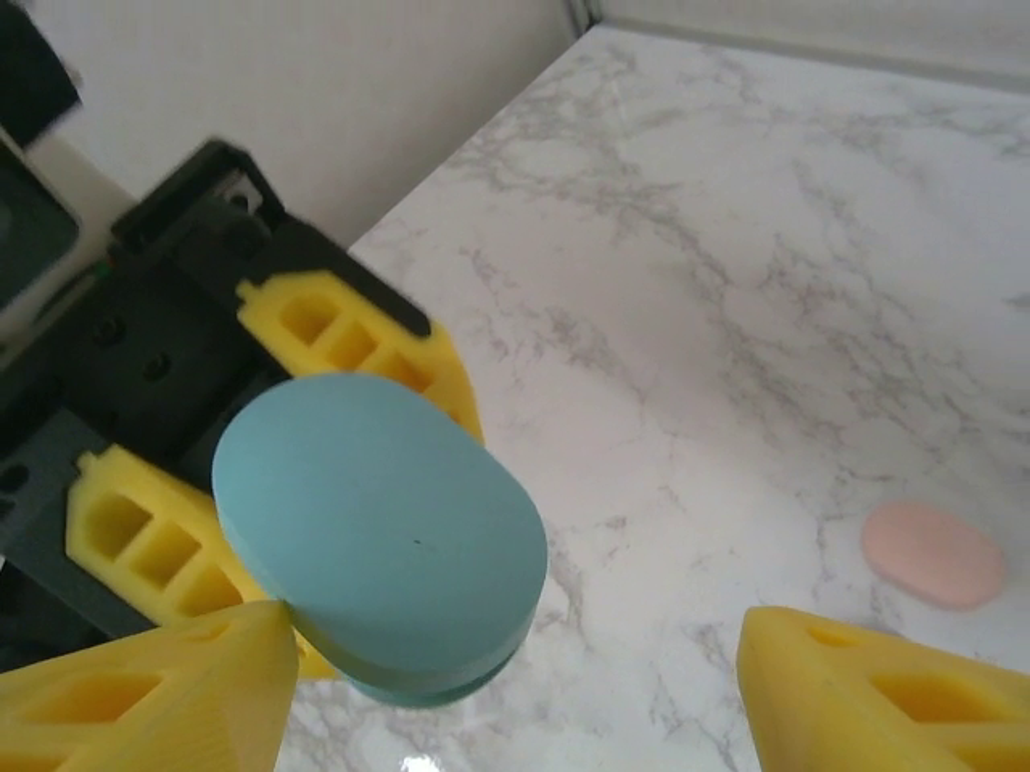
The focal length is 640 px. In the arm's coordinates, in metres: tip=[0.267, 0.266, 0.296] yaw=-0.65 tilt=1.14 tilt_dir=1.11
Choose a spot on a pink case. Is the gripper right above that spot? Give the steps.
Pink case: at (934, 552)
Where the gripper would land: (528, 639)
Error right in the image ~ 0.115 m
Error up in the image ~ 0.099 m
Image right, in the arm's axes = (cos(yaw), sin(yaw)) = (cos(-0.65), sin(-0.65)) = (0.796, -0.605)
Image up, in the arm's axes = (-sin(yaw), cos(yaw)) = (0.605, 0.796)
Move = error right * image right + error up * image up = 0.115 * (0.796, -0.605) + 0.099 * (0.605, 0.796) = (0.151, 0.009) m
New position = tip + move = (0.267, 0.266) + (0.151, 0.009) = (0.418, 0.275) m
Length of the move = sqrt(0.151**2 + 0.009**2) = 0.151 m
Lined up (within 0.02 m)? 0.151 >= 0.02, so no
